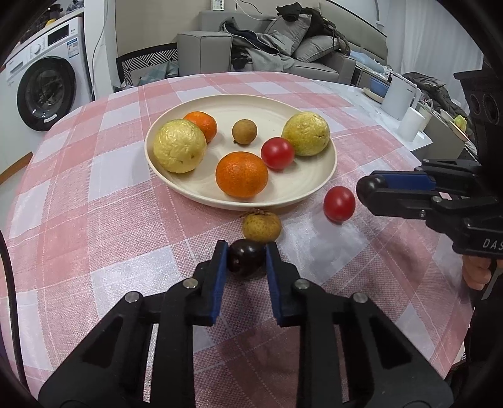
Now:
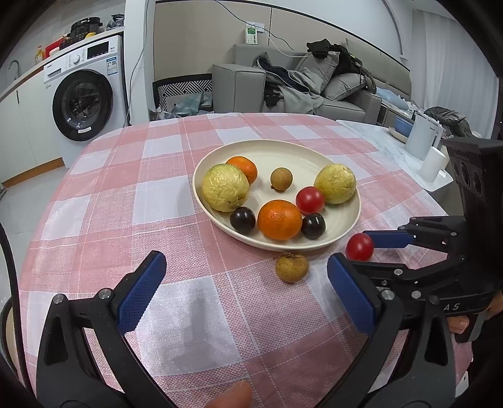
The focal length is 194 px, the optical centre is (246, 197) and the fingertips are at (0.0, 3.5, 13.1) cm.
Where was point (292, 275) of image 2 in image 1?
[263, 235]
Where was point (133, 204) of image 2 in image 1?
[88, 180]
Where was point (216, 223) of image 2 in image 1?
[171, 186]
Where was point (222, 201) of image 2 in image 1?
[173, 161]
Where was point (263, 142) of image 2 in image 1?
[225, 96]
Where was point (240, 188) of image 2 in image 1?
[192, 144]
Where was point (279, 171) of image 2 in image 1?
[241, 122]
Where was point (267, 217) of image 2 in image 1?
[224, 171]
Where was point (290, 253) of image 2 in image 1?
[259, 210]
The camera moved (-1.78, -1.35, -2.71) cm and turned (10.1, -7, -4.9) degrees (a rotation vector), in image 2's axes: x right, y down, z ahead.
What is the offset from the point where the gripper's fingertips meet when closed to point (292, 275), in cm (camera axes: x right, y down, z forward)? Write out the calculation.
Same point in image 1: (263, 235)
Lens distortion: too large to triangulate
Depth ≈ 16.6 cm
Right of the camera ≈ 4.2 cm
Down from the camera ≈ 7.2 cm
Offset = (right, down, depth) − fingertips = (4.2, 7.2, 16.6) − (0.0, 3.5, 13.1) = (4.2, 3.7, 3.5) cm
If I closed now, would that point be between the fingertips? no
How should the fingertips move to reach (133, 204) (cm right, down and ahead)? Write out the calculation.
Same point in image 1: (88, 180)
Lens distortion: too large to triangulate
Depth ≈ 24.3 cm
Right of the camera ≈ -16.3 cm
Down from the camera ≈ 1.0 cm
Offset = (right, down, depth) − fingertips = (-16.3, 1.0, 24.3) − (0.0, 3.5, 13.1) = (-16.3, -2.5, 11.2) cm
If I closed now, would that point be between the fingertips? no
